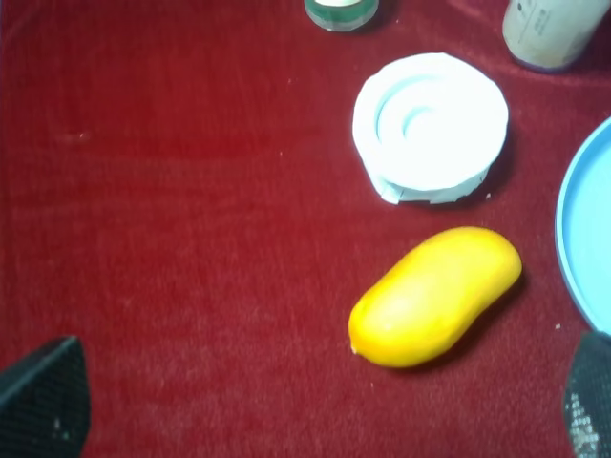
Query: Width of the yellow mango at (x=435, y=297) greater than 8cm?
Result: no
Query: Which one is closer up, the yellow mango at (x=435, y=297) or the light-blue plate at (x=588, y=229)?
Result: the yellow mango
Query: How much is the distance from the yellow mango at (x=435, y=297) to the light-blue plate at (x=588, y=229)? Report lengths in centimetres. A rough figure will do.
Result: roughly 13cm
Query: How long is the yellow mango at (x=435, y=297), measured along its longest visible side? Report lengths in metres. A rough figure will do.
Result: roughly 0.11m
